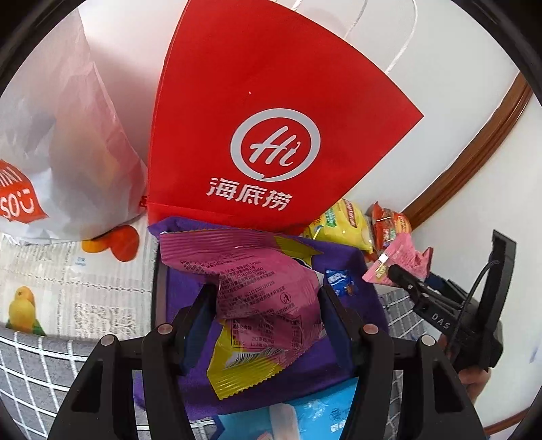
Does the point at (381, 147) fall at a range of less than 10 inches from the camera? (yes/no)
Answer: yes
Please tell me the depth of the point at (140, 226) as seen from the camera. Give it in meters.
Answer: around 0.240 meters
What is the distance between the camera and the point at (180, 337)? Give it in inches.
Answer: around 2.7 inches
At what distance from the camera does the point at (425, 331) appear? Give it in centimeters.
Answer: around 39.1 centimeters
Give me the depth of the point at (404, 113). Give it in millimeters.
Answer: around 143 millimeters
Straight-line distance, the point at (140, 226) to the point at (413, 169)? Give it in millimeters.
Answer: around 583 millimeters
